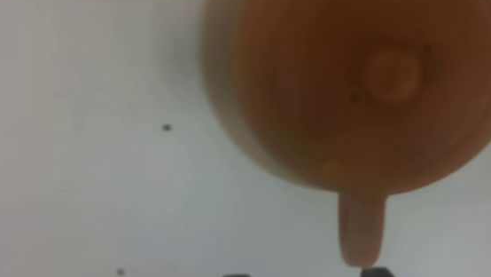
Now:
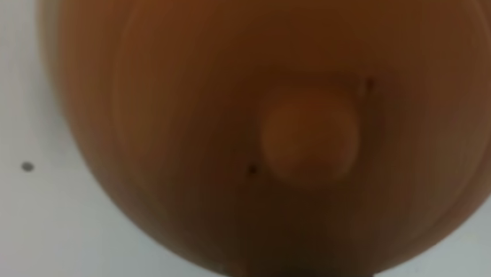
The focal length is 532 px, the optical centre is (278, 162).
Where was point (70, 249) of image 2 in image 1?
[189, 192]
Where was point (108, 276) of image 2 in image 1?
[213, 215]
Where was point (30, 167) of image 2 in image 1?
[169, 128]
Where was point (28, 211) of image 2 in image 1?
[164, 161]
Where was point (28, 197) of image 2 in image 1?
[166, 150]
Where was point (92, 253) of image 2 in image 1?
[204, 196]
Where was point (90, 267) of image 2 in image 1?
[201, 207]
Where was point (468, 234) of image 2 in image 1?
[482, 203]
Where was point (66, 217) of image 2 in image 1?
[190, 168]
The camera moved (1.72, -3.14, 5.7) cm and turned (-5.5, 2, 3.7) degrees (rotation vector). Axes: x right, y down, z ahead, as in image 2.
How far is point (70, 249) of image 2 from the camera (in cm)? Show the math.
Match in image 1: (189, 192)
Lens distortion: small
Without the rotation = (189, 192) rotated by (5.5, -2, -3.7) degrees = (170, 147)
Disparity in y = 147 - 249 = -102 px
Pixels from centre = 147 - 162 = -15 px
Depth = (focal length * move down - pixels from centre * move ahead) / disparity = (532 * (-3.14) - (-15) * 5.7) / (-102) = (-1670.48 - (-85.5)) / (-102) = -1584.98 / (-102) = 15.5 cm
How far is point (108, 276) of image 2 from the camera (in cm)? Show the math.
Match in image 1: (213, 215)
Lens distortion: small
Without the rotation = (213, 215) rotated by (5.5, -2, -3.7) degrees = (196, 169)
Disparity in y = 169 - 276 = -107 px
Pixels from centre = 169 - 162 = 7 px
Depth = (focal length * move down - pixels from centre * move ahead) / disparity = (532 * (-3.14) - 7 * 5.7) / (-107) = (-1670.48 - 39.9) / (-107) = -1710.38 / (-107) = 16.0 cm
